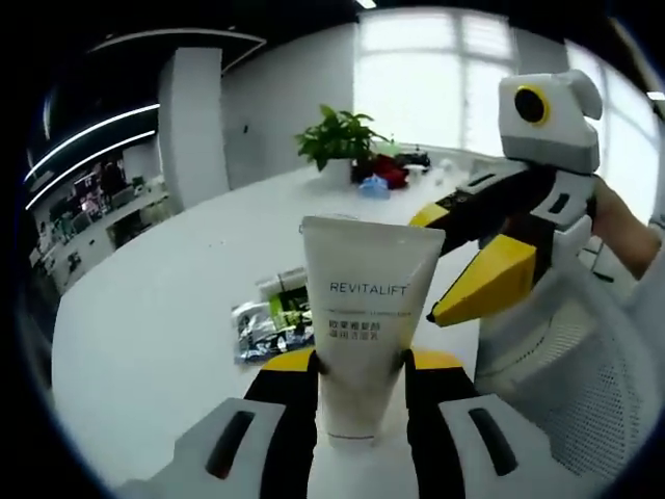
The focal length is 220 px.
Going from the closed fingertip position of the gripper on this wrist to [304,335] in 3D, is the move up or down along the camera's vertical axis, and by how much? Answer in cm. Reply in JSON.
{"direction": "down", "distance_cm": 5.0}

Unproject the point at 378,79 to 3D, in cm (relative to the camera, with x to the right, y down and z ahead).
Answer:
(25.1, -180.0, 169.4)

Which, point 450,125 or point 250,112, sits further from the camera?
point 250,112

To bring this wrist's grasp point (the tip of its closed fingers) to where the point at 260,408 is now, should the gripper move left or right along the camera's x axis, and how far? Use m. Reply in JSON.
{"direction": "left", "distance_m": 0.028}

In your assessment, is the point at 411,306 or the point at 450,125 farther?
the point at 450,125

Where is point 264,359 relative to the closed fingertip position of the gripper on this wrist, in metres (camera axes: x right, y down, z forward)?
(-0.107, 0.074, 0.107)

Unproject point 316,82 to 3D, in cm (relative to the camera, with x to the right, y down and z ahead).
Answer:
(-42.4, -195.7, 188.1)

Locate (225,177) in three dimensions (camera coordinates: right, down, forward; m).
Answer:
(-1.697, -1.052, 2.424)

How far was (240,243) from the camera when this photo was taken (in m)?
0.494

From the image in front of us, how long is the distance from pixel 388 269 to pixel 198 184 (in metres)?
2.861

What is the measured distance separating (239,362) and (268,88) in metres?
3.074

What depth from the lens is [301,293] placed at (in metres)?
0.336

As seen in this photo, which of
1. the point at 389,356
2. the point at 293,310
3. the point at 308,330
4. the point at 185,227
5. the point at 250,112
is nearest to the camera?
the point at 389,356

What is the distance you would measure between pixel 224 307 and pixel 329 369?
11.11 inches

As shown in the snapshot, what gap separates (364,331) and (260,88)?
3235 millimetres

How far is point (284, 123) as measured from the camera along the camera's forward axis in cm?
224.3

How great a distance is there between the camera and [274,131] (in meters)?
2.333

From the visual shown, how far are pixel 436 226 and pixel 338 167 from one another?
2.824ft

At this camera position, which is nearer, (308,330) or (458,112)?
(308,330)

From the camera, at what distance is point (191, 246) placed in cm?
49.0

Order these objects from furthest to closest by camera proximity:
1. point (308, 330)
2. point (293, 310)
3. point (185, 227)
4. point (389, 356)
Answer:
point (185, 227), point (293, 310), point (308, 330), point (389, 356)

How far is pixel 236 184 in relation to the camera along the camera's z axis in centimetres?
294.6

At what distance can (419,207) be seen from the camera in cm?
70.1

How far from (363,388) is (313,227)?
89mm

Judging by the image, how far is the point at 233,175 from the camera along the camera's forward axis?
2.868 metres

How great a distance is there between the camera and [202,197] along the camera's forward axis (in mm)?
2159

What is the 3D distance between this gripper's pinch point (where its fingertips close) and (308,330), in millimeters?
165
